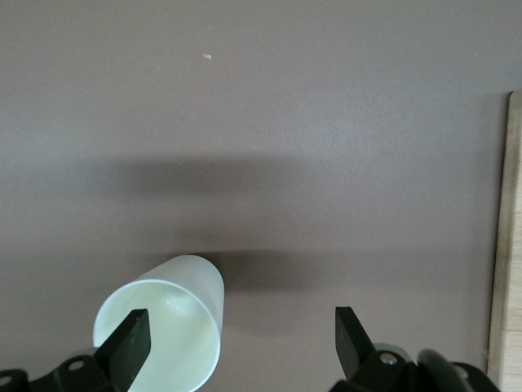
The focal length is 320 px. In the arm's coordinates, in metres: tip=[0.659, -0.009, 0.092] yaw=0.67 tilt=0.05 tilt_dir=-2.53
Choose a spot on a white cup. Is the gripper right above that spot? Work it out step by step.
White cup: at (183, 327)
Where the gripper would land: (254, 257)
Gap right in the image: about -0.055 m
Gap up in the image: about -0.050 m
Image right, in the arm's axes = (cos(yaw), sin(yaw)) = (cos(0.67), sin(0.67)) = (0.784, 0.621)
Image up, in the arm's axes = (-sin(yaw), cos(yaw)) = (-0.621, 0.784)
Move = gap right * image right + gap up * image up = -0.055 * (0.784, 0.621) + (-0.050) * (-0.621, 0.784) = (-0.012, -0.073) m
Goal = tip + move = (0.659, -0.009) + (-0.012, -0.073) = (0.647, -0.082) m
Distance to move = sqrt((-0.012)^2 + (-0.073)^2) = 0.074 m
Lined up (within 0.02 m)? 0.074 >= 0.02, so no
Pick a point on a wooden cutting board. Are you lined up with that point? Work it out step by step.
Wooden cutting board: at (504, 365)
Where the gripper would land: (254, 257)
Gap right in the image: about 0.198 m
Gap up in the image: about -0.084 m
Image right, in the arm's axes = (cos(yaw), sin(yaw)) = (cos(0.67), sin(0.67)) = (0.784, 0.621)
Image up, in the arm's axes = (-sin(yaw), cos(yaw)) = (-0.621, 0.784)
Move = gap right * image right + gap up * image up = 0.198 * (0.784, 0.621) + (-0.084) * (-0.621, 0.784) = (0.207, 0.057) m
Goal = tip + move = (0.659, -0.009) + (0.207, 0.057) = (0.866, 0.048) m
Distance to move = sqrt(0.207^2 + 0.057^2) = 0.215 m
Lined up (within 0.02 m)? 0.215 >= 0.02, so no
